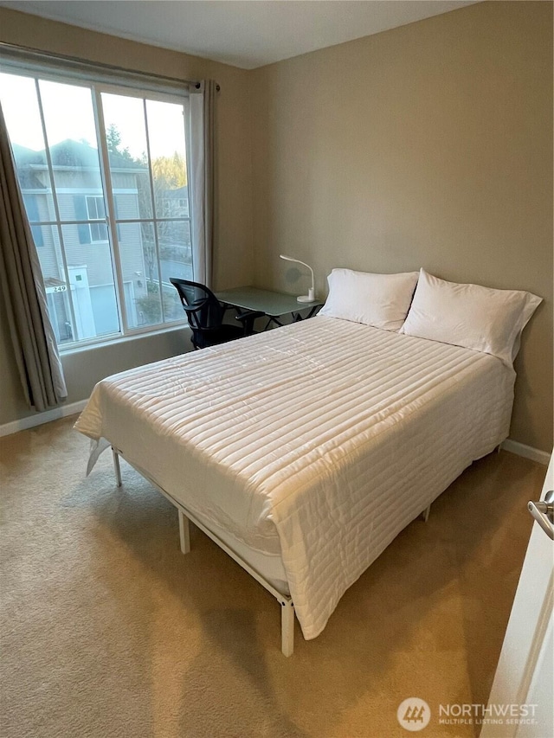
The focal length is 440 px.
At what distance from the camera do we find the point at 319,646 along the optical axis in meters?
1.54

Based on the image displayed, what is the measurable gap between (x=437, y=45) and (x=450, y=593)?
2.80 m

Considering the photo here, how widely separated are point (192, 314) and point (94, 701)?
2271mm

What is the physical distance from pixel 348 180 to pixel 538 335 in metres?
1.61

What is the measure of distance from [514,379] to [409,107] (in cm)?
173

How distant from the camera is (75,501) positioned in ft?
7.43

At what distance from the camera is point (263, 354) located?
241 cm

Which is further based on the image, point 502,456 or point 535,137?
point 502,456

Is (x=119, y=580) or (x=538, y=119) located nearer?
(x=119, y=580)

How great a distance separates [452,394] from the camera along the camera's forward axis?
6.49ft

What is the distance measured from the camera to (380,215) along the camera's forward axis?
2.97m

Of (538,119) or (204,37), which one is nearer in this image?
(538,119)

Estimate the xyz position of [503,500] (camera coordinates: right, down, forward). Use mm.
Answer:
(1159, 674, 2270)

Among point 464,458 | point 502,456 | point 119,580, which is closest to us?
point 119,580

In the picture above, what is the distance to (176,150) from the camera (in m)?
3.37

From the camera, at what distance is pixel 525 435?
105 inches

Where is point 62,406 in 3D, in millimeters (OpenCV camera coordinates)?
(-1499, 260, 3100)

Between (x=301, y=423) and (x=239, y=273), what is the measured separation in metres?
2.50

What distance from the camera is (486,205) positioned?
8.18 feet

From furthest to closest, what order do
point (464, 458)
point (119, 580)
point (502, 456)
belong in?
1. point (502, 456)
2. point (464, 458)
3. point (119, 580)

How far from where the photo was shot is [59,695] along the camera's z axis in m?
1.38

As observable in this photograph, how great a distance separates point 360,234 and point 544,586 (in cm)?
261

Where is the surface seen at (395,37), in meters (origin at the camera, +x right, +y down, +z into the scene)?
(0.70, -1.97, 2.64)
